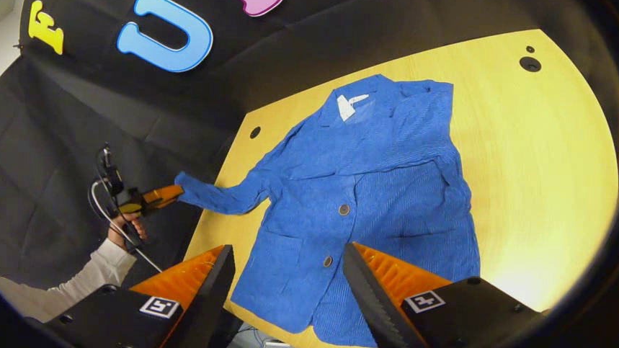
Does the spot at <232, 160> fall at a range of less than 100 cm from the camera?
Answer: yes
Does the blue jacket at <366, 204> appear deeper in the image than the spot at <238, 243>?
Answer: no
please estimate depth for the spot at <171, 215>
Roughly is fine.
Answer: 113 cm
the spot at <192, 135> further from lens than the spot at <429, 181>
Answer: yes
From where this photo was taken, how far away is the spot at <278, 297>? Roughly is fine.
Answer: 39 cm
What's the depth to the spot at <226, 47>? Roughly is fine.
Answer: 51 cm
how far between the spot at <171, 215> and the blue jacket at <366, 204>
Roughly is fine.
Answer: 116 cm
